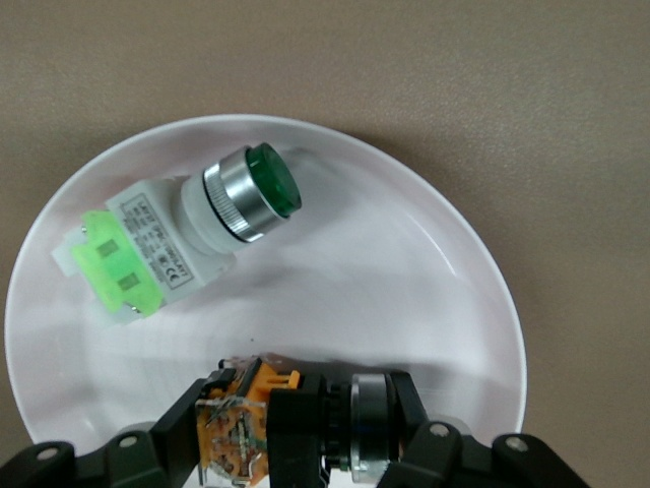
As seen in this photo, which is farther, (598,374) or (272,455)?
(598,374)

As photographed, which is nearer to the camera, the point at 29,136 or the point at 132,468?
the point at 132,468

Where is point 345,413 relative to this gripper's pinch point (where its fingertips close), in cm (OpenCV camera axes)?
(1.7, -0.5, -3.5)

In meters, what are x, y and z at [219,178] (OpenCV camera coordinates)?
(-0.031, -0.020, 0.115)

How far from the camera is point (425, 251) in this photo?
0.135m

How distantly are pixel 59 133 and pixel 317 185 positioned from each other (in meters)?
0.098

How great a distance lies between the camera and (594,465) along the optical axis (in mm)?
154

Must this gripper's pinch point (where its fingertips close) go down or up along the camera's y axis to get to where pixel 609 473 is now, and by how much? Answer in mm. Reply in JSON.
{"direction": "down", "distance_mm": 30}

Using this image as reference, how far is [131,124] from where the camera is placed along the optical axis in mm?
141

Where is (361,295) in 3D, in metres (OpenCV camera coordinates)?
(0.012, 0.018, 0.143)

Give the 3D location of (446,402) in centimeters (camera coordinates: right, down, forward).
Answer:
(4.5, 5.9, 14.7)

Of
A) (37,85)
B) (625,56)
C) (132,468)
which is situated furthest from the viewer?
(37,85)

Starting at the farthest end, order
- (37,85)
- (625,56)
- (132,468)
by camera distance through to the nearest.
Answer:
(37,85)
(625,56)
(132,468)

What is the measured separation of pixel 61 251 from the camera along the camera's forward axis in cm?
13.1

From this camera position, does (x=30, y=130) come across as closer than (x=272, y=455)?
No

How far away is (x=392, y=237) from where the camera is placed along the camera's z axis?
13.6 cm

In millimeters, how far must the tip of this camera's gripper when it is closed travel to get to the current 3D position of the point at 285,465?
42

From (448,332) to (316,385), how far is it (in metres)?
0.051

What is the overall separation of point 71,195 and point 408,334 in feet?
0.411

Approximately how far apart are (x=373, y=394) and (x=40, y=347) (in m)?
0.127

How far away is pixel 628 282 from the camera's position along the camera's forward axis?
13.6 centimetres

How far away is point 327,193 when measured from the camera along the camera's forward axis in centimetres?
13.5

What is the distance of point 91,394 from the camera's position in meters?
0.161

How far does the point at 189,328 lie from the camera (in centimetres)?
15.4

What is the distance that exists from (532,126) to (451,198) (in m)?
0.034

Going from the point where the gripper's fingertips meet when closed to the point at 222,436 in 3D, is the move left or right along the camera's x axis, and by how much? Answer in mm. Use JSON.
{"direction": "left", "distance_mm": 23}

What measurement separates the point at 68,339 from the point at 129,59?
10.8 centimetres
